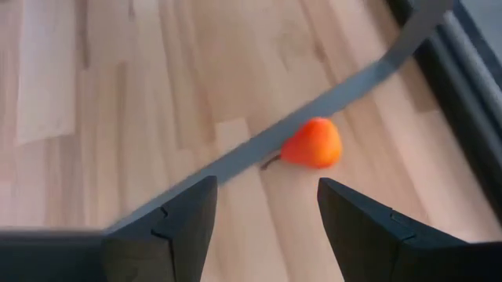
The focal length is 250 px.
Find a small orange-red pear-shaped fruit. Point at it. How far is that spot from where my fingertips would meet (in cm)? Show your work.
Where the fingertips would meet: pixel (273, 185), depth ≈ 10.9 cm
Small orange-red pear-shaped fruit: pixel (311, 150), depth ≈ 14.8 cm
Forward = object depth - fingertip depth = 14.8 - 10.9 = 3.9 cm
Right of the fingertips ≈ 2.6 cm
Down from the fingertips ≈ -1.4 cm
Distance = √(forward² + right² + down²) = √(3.9² + 2.6² + (-1.4)²) = 4.9 cm
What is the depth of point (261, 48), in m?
0.193
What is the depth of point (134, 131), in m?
0.175
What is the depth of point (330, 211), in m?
0.093
